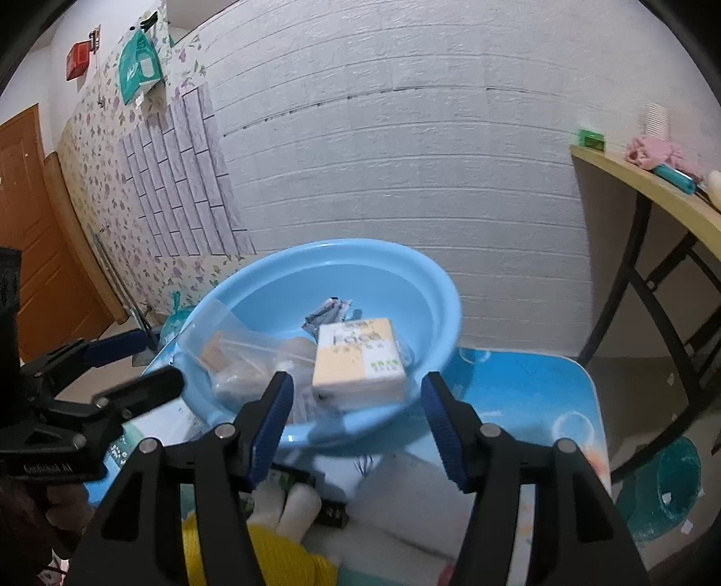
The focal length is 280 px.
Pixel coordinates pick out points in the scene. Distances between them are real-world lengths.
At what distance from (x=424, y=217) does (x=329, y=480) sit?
59.0 centimetres

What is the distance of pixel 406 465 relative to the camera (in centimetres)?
16.8

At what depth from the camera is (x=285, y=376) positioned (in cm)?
11.0

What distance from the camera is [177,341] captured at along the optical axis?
211mm

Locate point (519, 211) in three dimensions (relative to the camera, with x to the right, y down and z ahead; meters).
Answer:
(0.377, -0.216, 0.536)

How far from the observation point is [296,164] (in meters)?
0.628

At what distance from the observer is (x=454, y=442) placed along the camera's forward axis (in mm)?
74

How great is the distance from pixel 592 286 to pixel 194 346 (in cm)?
87.8

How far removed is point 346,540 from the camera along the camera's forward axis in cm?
14.8

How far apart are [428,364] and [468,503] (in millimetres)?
102

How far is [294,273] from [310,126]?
444mm

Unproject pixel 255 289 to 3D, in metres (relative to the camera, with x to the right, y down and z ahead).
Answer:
(-0.122, -0.017, 0.316)

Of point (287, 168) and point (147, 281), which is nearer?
point (287, 168)

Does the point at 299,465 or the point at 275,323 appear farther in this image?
the point at 275,323

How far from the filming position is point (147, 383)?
0.330ft

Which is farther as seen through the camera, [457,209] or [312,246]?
[457,209]

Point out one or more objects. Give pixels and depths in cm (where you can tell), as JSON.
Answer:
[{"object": "tissue pack", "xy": [361, 360], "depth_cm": 14.4}, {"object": "light blue basin", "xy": [433, 288], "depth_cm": 24.0}, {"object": "teal bin", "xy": [666, 487]}]

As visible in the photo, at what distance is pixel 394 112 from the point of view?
1.597 feet
